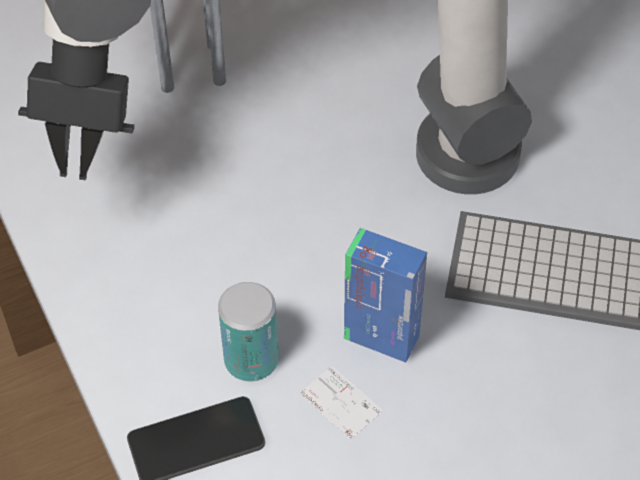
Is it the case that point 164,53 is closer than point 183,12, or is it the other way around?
point 164,53

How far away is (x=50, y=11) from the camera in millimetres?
1429

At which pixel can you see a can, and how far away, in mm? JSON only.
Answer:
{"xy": [248, 331], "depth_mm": 1606}

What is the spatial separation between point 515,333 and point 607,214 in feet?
0.738

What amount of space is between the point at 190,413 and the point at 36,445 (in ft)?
3.714

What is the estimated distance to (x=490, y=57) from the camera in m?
1.692

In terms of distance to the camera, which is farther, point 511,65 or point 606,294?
point 511,65

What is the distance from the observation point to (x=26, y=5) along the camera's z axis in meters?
2.073

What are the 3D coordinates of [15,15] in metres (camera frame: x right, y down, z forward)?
(-0.440, -0.324, 2.061)

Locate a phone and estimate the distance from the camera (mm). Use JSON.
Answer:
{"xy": [196, 440], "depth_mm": 1645}

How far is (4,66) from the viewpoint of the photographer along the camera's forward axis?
2.002 meters

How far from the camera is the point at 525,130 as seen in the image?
1.810 m

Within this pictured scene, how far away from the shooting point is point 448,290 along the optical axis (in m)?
1.759

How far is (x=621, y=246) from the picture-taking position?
5.884 ft

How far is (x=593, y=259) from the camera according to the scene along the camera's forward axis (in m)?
1.785

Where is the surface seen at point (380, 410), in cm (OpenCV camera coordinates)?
(7.1, 20.0, 167.6)

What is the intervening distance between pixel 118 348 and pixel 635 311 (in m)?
0.629

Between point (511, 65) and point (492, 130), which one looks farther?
point (511, 65)

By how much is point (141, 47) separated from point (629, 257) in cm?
74.3
